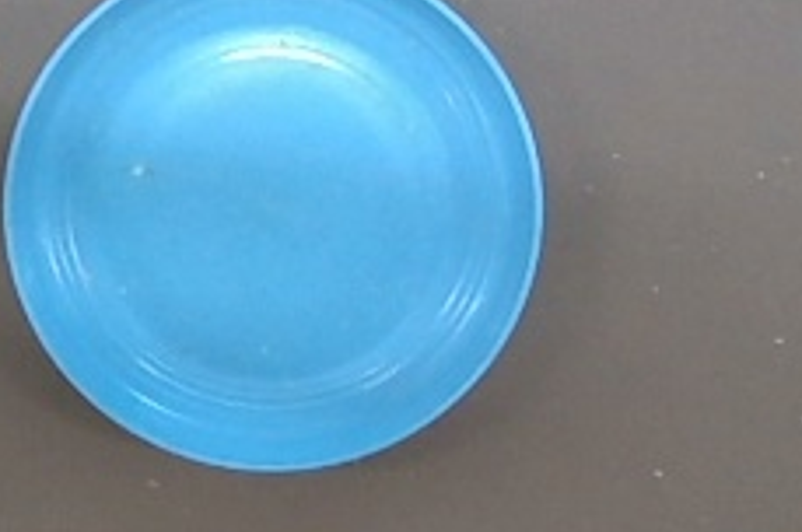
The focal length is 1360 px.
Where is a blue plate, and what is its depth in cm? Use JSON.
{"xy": [274, 187], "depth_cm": 51.7}
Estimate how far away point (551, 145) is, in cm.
52.3
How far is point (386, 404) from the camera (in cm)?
52.2
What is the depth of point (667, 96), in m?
0.52
